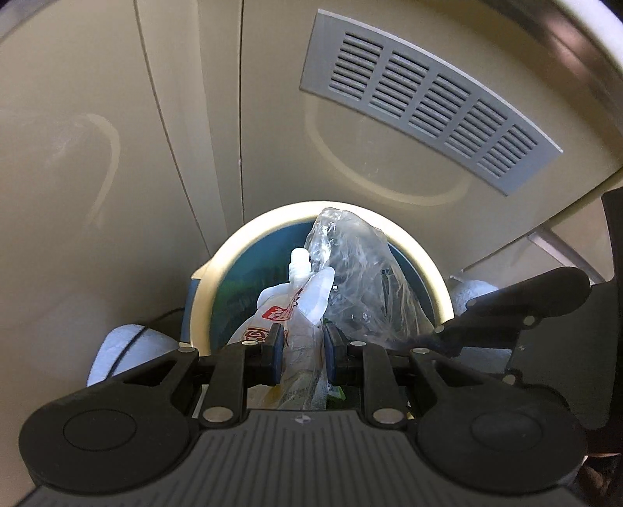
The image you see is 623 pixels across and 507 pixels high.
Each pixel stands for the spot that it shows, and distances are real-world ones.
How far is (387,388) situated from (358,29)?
224 millimetres

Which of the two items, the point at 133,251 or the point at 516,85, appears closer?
the point at 516,85

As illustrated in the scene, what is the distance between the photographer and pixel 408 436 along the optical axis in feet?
0.173

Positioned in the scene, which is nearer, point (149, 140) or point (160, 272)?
point (149, 140)

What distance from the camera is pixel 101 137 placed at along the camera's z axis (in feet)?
0.530

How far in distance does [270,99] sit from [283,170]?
11.2cm

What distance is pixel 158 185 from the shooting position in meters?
0.277

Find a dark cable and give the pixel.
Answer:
[128, 346]

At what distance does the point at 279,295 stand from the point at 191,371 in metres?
0.104

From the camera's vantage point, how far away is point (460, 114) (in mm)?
193

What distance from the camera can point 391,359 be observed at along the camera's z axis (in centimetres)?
9.6

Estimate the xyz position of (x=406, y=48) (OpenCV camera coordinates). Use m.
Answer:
(0.072, -0.156, 0.162)

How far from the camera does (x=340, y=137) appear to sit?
27.6 centimetres

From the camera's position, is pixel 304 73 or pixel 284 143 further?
pixel 284 143

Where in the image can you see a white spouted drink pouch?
(296, 300)

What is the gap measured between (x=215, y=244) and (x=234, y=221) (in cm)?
6.3

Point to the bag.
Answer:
(362, 273)

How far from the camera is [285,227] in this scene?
1.097 feet

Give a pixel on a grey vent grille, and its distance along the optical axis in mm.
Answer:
(428,101), 197 mm

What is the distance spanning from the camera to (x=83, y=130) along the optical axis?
0.458 feet

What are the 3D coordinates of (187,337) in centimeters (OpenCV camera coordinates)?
(-12.3, 7.7, 27.5)

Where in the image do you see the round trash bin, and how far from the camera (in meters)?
(432,265), 0.334 meters
